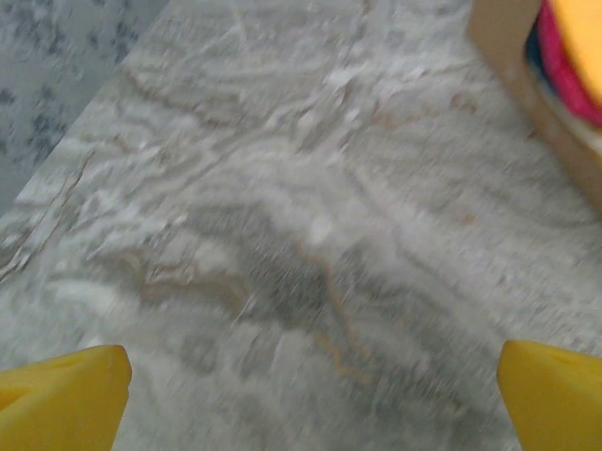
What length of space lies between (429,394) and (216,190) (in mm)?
137

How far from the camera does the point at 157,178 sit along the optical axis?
20.6 cm

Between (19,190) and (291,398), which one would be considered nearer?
(291,398)

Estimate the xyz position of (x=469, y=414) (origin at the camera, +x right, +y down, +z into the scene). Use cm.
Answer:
(5.9, 6.8, 13.1)

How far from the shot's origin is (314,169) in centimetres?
19.4

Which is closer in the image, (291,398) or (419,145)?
(291,398)

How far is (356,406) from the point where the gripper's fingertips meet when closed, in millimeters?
58

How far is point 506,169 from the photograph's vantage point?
178mm

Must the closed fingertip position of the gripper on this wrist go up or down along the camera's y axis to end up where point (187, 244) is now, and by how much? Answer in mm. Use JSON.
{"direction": "up", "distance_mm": 26}

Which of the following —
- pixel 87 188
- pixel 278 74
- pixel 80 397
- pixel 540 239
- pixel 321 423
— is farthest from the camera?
pixel 278 74

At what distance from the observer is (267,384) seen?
0.476 feet

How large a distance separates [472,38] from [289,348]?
0.684 feet

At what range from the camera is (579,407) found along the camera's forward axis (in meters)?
0.066

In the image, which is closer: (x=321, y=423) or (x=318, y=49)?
(x=321, y=423)

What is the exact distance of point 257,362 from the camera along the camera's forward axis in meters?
0.150

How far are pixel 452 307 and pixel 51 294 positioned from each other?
18.7 centimetres

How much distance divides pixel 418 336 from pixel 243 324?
0.073 meters

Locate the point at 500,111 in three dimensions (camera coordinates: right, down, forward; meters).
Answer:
(0.104, -0.061, 0.196)

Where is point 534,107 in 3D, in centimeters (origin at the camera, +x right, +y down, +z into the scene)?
(11.3, -5.8, 18.0)

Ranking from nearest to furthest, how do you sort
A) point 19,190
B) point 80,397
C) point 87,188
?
point 80,397
point 87,188
point 19,190

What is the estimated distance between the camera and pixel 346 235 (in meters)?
0.172

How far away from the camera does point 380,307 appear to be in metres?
0.154

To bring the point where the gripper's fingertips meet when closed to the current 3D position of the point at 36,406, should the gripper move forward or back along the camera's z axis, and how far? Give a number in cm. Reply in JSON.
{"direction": "back", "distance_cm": 2.9}

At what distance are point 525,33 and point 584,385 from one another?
0.170m

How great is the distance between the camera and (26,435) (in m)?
0.062

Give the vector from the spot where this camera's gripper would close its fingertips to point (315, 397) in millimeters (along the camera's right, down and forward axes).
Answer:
(2, 31, 47)
